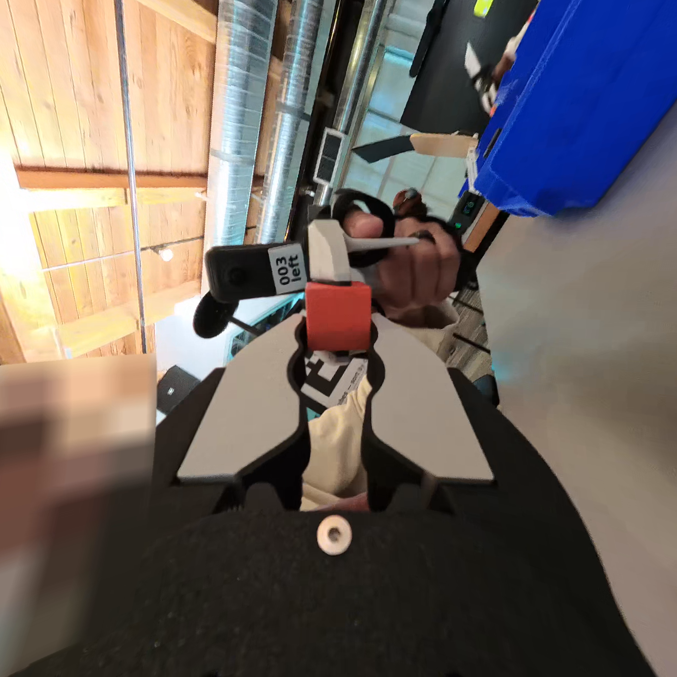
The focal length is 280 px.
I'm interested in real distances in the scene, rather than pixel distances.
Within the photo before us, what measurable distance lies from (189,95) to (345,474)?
3583mm

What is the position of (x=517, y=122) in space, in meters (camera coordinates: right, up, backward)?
(0.153, 0.185, -0.243)

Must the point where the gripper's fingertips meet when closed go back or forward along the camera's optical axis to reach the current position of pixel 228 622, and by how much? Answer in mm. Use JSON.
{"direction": "back", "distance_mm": 103}

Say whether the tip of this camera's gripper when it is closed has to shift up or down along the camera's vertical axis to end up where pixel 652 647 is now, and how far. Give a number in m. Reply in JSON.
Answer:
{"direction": "down", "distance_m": 0.102}

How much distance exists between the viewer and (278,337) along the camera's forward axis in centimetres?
10.8

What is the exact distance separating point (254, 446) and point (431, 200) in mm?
5354

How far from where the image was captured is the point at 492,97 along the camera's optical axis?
0.803 meters

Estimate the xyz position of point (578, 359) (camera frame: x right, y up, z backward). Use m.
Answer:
(0.150, -0.013, -0.178)

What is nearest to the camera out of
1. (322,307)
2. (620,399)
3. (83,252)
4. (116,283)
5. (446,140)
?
(322,307)

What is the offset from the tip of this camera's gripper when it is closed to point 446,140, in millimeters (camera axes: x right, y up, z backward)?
(387, 695, -870)

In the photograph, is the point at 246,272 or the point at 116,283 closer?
the point at 246,272

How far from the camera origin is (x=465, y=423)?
0.075 meters

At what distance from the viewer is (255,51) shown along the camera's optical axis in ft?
7.472

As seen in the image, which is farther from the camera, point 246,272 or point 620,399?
point 246,272

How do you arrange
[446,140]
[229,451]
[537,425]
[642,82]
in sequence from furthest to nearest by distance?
[446,140] > [642,82] > [537,425] > [229,451]

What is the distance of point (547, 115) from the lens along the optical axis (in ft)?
0.776

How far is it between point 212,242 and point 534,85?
3.365 m

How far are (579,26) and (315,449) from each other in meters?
0.522

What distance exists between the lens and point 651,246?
6.60 inches

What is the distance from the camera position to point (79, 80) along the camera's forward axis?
191.4cm

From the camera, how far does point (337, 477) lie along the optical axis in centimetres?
43.5

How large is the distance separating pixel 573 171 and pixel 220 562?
13.97 inches

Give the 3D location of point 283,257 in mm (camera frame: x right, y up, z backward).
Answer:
(-46, 68, -239)

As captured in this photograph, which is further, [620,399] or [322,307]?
[620,399]

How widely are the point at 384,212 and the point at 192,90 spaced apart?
3.610 metres

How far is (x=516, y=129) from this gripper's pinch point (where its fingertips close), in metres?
0.251

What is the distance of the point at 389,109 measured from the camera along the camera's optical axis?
4.371 metres
